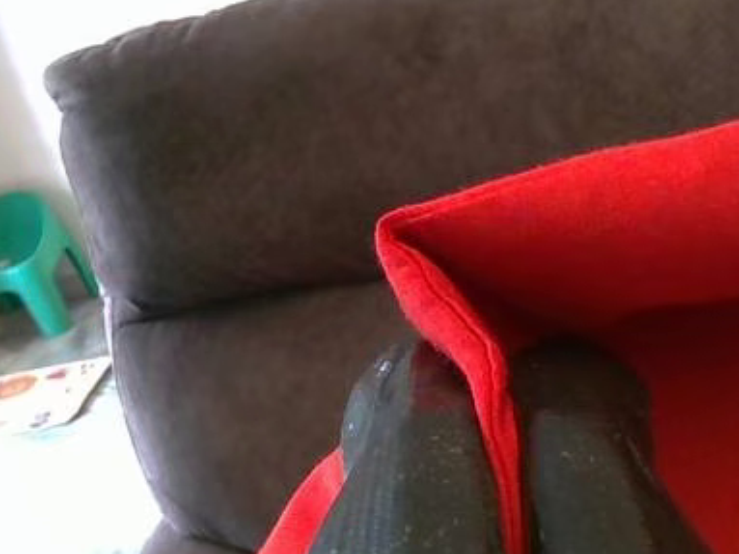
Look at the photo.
the spot at pixel column 234, row 526 depth (from camera) - 60 cm.
the spot at pixel column 566, row 454 depth (from camera) - 6 cm.
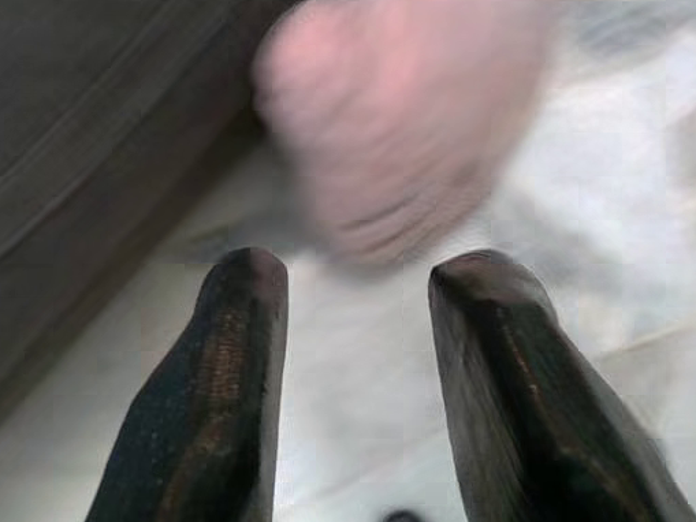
the spot at pixel column 125, row 59 depth (from camera) - 34 cm.
the spot at pixel column 95, row 155 depth (from camera) - 36 cm.
